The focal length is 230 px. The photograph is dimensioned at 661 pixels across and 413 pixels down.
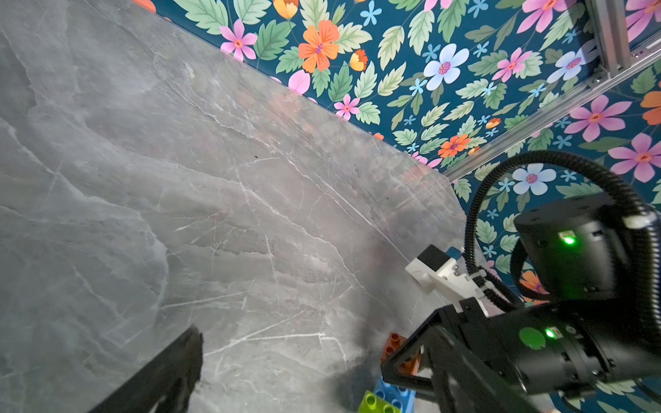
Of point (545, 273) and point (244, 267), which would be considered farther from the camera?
point (244, 267)

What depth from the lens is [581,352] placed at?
0.495 feet

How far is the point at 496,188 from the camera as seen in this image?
70.0 centimetres

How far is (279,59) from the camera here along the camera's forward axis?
41.4 centimetres

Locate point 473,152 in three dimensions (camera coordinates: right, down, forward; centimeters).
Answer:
(48.2, -16.1, 72.1)

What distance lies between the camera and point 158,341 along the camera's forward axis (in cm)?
16.7

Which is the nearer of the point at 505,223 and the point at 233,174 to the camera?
the point at 233,174

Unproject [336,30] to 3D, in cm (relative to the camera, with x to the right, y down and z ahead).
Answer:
(3.0, -28.3, 39.3)

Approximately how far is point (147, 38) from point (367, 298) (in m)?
0.42

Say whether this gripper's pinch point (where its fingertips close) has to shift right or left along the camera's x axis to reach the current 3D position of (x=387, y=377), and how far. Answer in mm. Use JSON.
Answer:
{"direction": "right", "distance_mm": 61}

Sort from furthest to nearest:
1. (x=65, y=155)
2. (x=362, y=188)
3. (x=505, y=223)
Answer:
(x=505, y=223) → (x=362, y=188) → (x=65, y=155)

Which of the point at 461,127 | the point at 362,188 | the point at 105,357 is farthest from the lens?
the point at 461,127

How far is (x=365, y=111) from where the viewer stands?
527mm

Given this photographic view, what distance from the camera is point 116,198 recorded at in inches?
7.57

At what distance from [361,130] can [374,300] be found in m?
0.35

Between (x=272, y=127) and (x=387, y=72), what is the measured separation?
10.92 inches

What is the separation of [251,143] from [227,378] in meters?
0.24

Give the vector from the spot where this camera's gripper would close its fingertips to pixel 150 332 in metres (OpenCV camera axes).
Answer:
(-0.122, 0.034, 0.071)

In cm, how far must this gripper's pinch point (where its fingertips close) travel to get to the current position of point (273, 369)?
14.1

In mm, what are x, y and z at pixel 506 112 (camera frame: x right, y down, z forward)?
(493, -235, 607)

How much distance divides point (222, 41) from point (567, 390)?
0.54 m

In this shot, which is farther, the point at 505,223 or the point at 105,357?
the point at 505,223

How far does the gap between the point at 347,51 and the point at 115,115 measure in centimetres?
36.7

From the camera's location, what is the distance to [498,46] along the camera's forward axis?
46.4 centimetres

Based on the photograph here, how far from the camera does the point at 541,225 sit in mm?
159

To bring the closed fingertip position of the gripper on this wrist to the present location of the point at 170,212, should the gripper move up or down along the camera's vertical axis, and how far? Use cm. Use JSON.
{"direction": "up", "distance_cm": 4.6}

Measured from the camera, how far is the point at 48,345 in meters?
0.14
